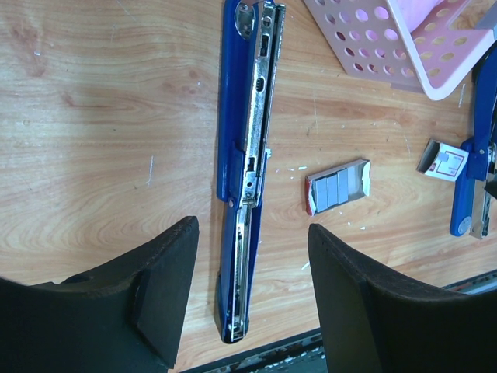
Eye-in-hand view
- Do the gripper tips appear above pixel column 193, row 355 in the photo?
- Yes
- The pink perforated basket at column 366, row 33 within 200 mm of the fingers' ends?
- Yes
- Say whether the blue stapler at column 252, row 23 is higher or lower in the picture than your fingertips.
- Higher
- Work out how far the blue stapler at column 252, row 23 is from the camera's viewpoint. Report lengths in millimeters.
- 190 mm
